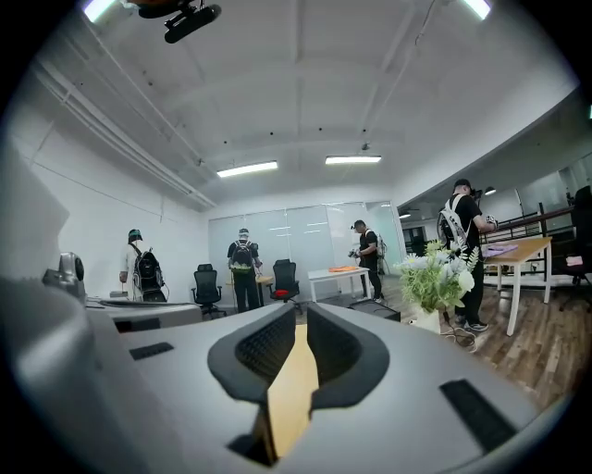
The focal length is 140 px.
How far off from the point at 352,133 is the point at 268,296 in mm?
4365

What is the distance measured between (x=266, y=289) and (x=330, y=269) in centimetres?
164.6

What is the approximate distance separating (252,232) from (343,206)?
8.062ft

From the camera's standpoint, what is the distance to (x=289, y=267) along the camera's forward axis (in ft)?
9.670

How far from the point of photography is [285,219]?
3.507 meters

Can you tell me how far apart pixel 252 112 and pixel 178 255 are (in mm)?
3258

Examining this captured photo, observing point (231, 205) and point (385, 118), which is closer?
point (385, 118)

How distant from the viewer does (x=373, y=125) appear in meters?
2.366

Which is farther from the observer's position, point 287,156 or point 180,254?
point 287,156

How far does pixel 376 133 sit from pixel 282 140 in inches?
89.32

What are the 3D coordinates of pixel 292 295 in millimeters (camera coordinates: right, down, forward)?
(-128, 1113, 2467)

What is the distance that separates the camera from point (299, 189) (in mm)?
3670

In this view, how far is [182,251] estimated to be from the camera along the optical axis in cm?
259.1

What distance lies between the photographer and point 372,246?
2299mm

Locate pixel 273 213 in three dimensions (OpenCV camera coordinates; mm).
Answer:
(-676, -566, 3533)

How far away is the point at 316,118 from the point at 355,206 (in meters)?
2.368

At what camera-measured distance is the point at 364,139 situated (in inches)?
109.09

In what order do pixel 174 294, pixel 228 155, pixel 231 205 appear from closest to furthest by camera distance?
pixel 174 294
pixel 228 155
pixel 231 205

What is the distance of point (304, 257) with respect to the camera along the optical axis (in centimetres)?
334.9

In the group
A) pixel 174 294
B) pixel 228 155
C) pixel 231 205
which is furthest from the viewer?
pixel 231 205

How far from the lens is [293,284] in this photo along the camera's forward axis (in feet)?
8.939

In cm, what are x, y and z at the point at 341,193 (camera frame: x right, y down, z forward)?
(115.5, -116.5, 367.9)

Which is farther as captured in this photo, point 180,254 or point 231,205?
point 231,205
